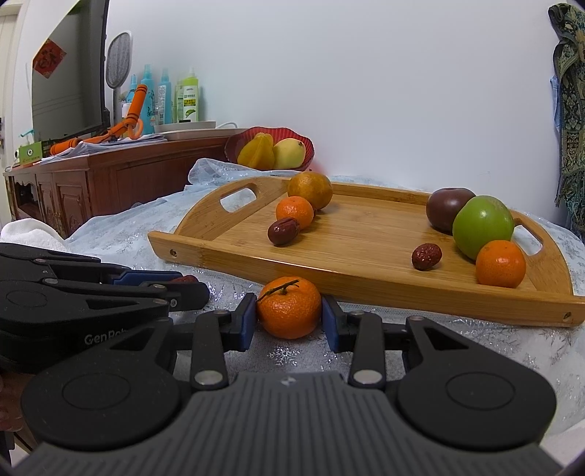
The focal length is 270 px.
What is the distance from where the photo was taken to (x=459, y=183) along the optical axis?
2.000 ft

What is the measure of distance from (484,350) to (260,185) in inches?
13.32

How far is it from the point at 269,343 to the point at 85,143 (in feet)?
1.548

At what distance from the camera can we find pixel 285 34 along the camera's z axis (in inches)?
25.69

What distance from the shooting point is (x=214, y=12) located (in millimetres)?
699

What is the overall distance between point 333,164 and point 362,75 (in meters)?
0.267

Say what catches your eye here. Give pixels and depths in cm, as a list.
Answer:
- stemmed glossy mandarin [288, 309]: 12.9 cm

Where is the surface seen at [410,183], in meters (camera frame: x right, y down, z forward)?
(0.322, -0.135, 0.668)

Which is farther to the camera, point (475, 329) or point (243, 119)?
point (243, 119)

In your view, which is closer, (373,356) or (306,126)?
(373,356)

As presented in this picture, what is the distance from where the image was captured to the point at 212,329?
0.083 m

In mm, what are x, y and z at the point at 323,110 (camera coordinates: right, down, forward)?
(93, -343, 699)

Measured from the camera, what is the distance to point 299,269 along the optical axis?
0.173m

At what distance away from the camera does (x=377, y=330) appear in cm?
8.4

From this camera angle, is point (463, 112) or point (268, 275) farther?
point (463, 112)

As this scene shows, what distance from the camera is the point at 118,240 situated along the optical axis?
0.284 meters

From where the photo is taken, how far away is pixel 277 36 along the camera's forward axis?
664 millimetres

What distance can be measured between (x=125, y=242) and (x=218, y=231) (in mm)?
123
